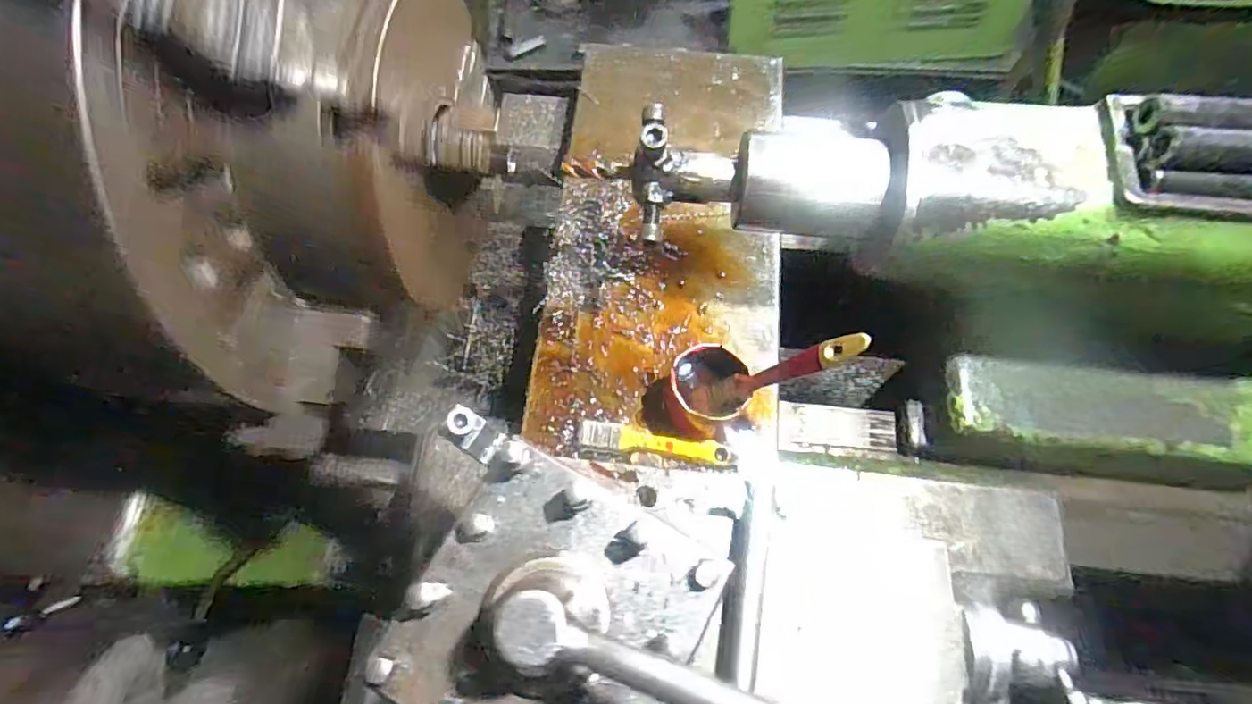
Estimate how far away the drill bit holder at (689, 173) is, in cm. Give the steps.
Opposite edges: (657, 103), (657, 243)
True size ≈ 9.6 cm
Size in pixels = 243 − 103 = 140 px
Focal length ≈ 600 px
Distance = focal length × true size / size in pixels = 600 × 9.6 / 140 = 41.1 cm
